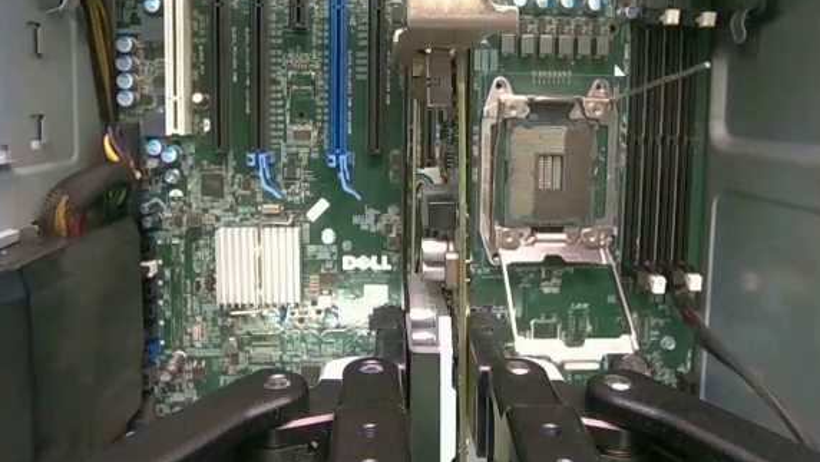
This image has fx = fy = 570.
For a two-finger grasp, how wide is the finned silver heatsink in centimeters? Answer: 4.3 centimeters
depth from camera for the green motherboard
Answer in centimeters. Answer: 30.0 centimeters
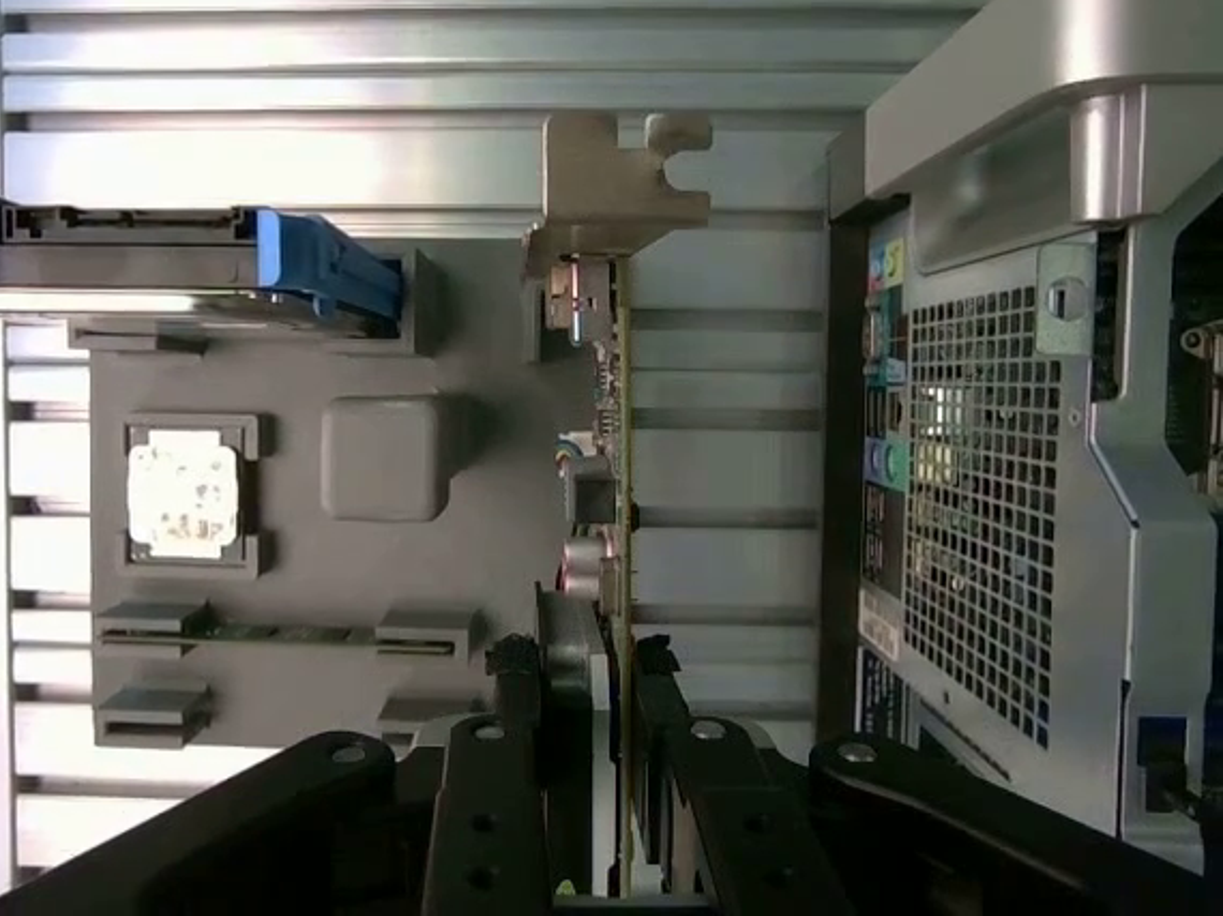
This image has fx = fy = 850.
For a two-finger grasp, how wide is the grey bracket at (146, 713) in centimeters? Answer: 2.5 centimeters
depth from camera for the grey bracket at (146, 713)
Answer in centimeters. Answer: 31.9 centimeters
